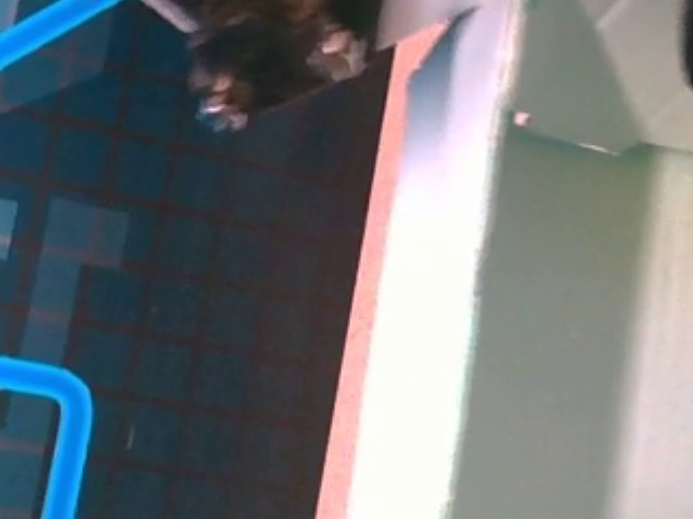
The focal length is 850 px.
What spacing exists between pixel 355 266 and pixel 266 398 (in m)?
0.099

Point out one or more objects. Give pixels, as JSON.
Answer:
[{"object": "raised box", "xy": [602, 450]}]

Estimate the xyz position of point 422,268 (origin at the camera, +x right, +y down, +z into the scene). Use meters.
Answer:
(0.009, 0.001, 0.102)

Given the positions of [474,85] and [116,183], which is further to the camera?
[116,183]

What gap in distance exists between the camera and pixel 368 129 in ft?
1.778

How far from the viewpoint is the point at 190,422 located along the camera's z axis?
19.13 inches

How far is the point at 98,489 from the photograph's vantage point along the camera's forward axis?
0.466 metres

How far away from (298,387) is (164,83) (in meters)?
0.199

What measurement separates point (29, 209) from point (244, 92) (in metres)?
0.407

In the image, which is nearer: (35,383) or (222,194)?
(35,383)

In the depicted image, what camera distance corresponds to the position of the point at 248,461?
49.4 cm

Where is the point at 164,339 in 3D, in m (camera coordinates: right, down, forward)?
(-0.107, 0.047, 0.487)

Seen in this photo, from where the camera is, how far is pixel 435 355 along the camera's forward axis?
3.58 inches

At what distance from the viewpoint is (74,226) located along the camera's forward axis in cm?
48.0

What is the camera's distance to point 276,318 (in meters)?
0.509

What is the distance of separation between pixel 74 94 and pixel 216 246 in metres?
0.121

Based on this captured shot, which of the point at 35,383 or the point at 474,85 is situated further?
the point at 35,383

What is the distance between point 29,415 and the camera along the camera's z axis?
0.459 metres
